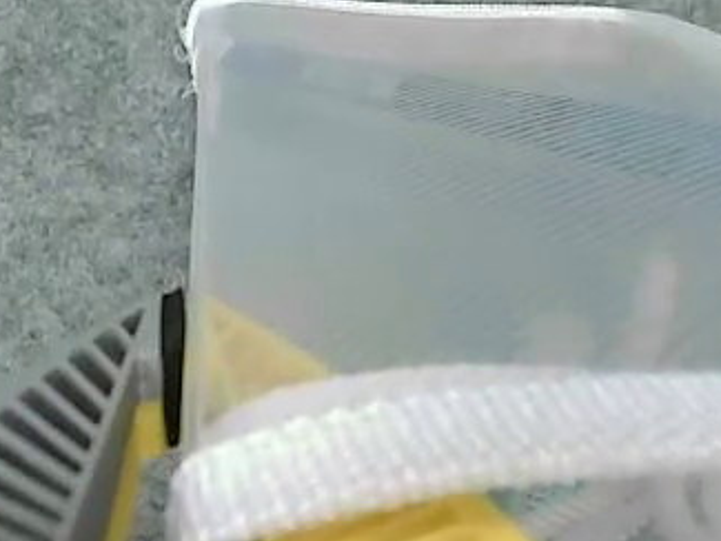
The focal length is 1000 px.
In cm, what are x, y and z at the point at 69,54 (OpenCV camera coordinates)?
(-7.6, -5.6, 25.3)

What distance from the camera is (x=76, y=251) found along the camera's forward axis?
25.6 centimetres

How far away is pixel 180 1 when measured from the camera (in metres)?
0.262

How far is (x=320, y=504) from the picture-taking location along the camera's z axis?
0.074m

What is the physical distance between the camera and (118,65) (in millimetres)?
257

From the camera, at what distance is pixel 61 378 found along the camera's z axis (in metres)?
0.092

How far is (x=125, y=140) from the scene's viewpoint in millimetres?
259

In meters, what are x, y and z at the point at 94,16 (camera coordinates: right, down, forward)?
(-0.070, -0.067, 0.254)

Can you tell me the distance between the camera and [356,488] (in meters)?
0.074

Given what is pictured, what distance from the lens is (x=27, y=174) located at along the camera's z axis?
251 millimetres

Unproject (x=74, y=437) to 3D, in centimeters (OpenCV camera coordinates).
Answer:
(-2.4, 1.4, 8.4)

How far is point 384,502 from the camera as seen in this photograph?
74 millimetres

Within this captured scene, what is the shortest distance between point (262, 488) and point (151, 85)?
20.2 cm
